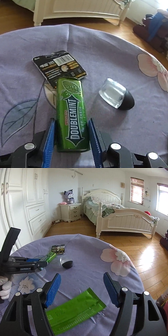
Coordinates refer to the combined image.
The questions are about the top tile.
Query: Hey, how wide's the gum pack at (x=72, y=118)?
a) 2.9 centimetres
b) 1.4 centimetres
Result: a
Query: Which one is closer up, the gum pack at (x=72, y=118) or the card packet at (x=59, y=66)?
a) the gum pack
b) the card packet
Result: a
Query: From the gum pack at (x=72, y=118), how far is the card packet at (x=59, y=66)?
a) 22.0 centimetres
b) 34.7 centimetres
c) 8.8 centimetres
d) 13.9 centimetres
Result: c
